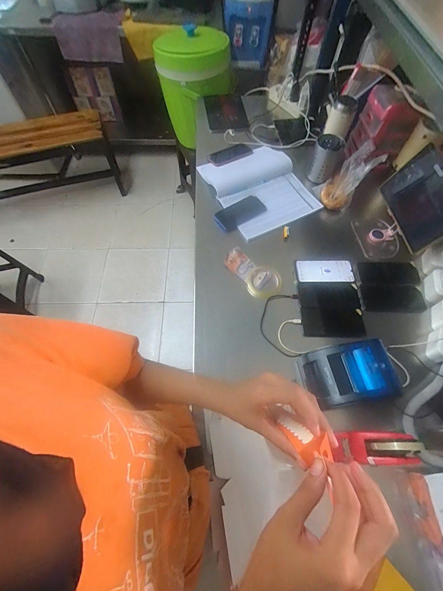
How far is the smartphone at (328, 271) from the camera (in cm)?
78.6
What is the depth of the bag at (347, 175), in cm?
87.2
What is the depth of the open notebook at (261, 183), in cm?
93.4
